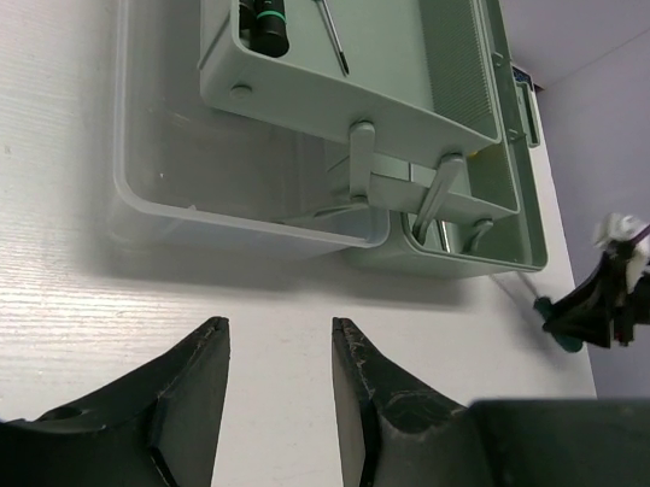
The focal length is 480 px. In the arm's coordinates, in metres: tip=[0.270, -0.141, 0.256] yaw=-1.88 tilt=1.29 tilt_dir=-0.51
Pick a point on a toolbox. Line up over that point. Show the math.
Toolbox: at (402, 54)
Spot straight below the gripper: (99, 390)
Gap right in the picture ≈ 0.113 m
Gap up in the picture ≈ 0.203 m
Picture right, in the arm's axes = (cos(yaw), sin(yaw)) = (cos(-1.88), sin(-1.88)) = (-0.304, -0.953)
Picture up, in the arm's axes = (-sin(yaw), cos(yaw)) = (0.953, -0.304)
Move = gap right × picture right + gap up × picture up = 0.113 × (-0.304, -0.953) + 0.203 × (0.953, -0.304) = (0.159, -0.169) m
New position = tip + move = (0.270, -0.141) + (0.159, -0.169) = (0.429, -0.310) m
Length of the move = √(0.159² + (-0.169)²) = 0.232 m
Lined up already (within 0.02 m)? 0.232 ≥ 0.02, so no
